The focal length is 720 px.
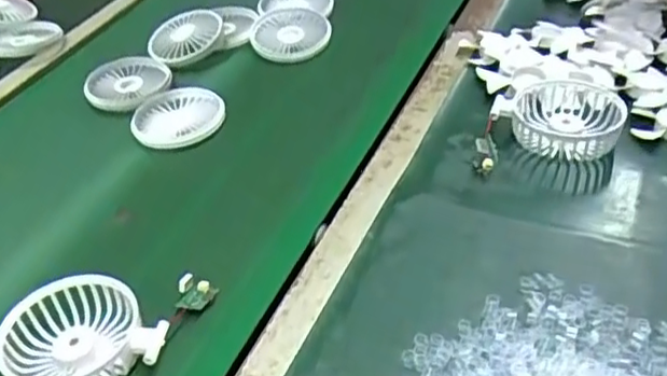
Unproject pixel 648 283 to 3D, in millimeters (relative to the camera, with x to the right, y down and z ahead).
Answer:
(204, 62, 466)

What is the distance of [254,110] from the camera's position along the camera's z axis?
0.68 m

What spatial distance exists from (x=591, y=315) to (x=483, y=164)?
0.544ft

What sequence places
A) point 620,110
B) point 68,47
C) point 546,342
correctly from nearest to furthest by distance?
point 546,342
point 620,110
point 68,47

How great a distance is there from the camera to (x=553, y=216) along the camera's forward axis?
0.53 meters

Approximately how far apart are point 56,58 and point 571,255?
0.57m

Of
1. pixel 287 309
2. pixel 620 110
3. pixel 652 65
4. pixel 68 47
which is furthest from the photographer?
pixel 68 47

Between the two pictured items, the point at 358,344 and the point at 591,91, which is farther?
the point at 591,91

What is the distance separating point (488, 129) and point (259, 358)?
0.28 metres

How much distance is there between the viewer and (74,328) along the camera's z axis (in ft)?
1.56

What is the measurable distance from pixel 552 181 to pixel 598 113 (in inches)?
3.86

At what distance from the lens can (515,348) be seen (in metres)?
0.43

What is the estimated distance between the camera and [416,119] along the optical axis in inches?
25.62

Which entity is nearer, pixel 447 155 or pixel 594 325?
pixel 594 325

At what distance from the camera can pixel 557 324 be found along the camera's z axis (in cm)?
44.9

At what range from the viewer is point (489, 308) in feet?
1.53

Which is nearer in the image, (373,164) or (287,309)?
(287,309)

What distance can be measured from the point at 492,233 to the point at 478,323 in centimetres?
8.9

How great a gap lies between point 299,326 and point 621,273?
217 mm

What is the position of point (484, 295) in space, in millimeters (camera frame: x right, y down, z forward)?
(100, 71, 476)

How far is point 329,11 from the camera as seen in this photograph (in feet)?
2.68

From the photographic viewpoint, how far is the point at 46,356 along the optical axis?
1.508ft

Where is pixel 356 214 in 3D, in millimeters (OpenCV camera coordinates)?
(18, 21, 564)
